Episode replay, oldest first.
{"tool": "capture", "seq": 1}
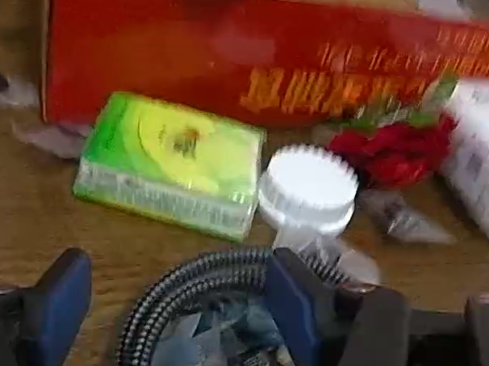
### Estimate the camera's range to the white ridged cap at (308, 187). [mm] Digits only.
229

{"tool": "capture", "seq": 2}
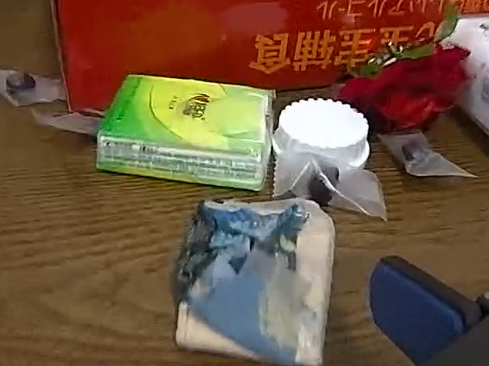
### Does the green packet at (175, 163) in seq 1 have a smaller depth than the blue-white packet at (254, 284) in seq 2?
no

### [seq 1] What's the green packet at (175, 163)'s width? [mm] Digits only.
66

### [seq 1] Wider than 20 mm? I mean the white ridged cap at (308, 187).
yes

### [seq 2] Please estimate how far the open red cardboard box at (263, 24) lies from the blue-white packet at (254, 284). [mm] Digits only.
132

